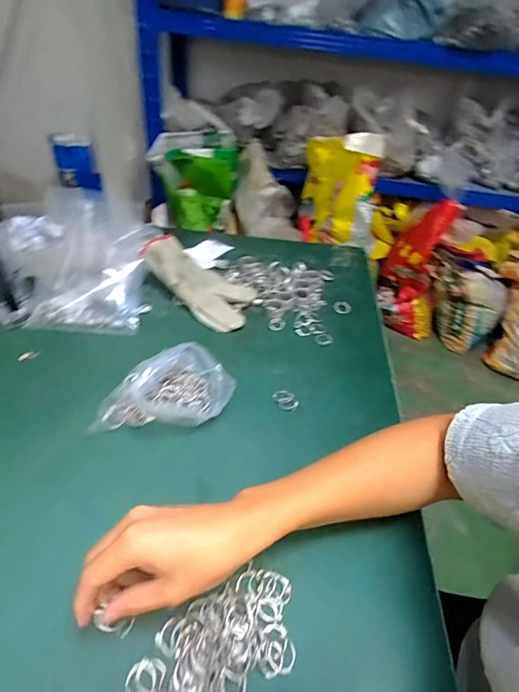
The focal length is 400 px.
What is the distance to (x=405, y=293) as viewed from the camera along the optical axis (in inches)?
66.45

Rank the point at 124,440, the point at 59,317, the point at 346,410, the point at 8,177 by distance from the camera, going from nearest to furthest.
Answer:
the point at 124,440 < the point at 346,410 < the point at 59,317 < the point at 8,177

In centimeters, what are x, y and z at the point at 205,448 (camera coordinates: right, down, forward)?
(-5.7, 10.7, 41.6)

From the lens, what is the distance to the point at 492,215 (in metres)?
1.702

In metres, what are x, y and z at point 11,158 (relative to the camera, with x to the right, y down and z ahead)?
(-1.449, -1.092, 2.317)

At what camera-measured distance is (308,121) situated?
154.7 cm

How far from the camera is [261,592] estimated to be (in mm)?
317

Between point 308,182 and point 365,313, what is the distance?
1.085 m

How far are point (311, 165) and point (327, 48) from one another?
0.369m

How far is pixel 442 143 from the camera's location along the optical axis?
5.296ft

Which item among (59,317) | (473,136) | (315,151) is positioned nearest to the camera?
(59,317)

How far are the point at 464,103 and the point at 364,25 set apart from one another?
18.66 inches

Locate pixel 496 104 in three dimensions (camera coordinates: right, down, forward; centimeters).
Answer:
(91.4, -92.8, 152.7)

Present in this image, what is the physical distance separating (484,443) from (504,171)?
1.857 metres

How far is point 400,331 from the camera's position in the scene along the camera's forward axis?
1793 millimetres

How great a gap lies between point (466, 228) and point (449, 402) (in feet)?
2.637

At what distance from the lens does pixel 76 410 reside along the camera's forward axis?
1.451 ft

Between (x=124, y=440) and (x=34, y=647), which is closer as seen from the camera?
(x=34, y=647)

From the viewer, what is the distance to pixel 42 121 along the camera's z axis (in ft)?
7.051

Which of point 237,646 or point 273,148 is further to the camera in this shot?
point 273,148

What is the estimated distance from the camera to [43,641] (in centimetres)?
29.1

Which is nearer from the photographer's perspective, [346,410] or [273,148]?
[346,410]

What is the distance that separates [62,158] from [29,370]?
1.670 meters
